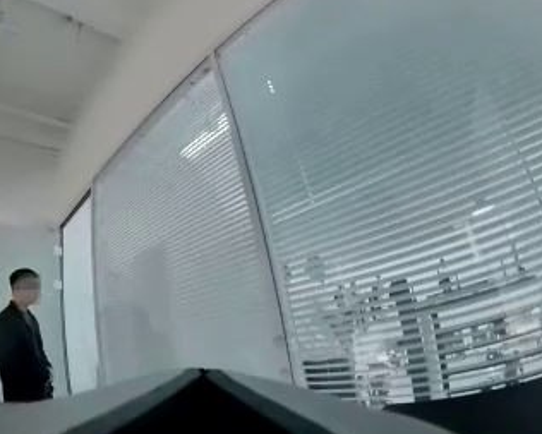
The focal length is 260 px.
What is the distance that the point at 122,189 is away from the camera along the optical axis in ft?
4.095

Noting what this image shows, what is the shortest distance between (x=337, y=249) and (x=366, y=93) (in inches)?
16.04

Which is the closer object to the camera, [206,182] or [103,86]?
[206,182]

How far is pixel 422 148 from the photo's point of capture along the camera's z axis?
57.2cm

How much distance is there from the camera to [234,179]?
2.775 ft

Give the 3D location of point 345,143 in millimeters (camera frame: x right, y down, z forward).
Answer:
(193, -188, 670)

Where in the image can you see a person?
(21, 337)

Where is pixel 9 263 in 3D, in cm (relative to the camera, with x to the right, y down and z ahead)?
(-214.1, 35.7, 144.0)

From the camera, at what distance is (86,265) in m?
1.476

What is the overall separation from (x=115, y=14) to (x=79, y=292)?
2.232 meters

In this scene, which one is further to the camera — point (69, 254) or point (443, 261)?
point (69, 254)

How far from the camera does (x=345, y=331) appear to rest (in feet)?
1.934

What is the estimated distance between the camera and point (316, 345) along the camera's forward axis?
615 millimetres

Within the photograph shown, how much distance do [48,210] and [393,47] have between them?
2.785 meters

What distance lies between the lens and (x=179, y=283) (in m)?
0.901

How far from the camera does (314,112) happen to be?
0.730 m

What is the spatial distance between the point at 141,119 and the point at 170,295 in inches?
37.34

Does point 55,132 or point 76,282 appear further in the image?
point 55,132
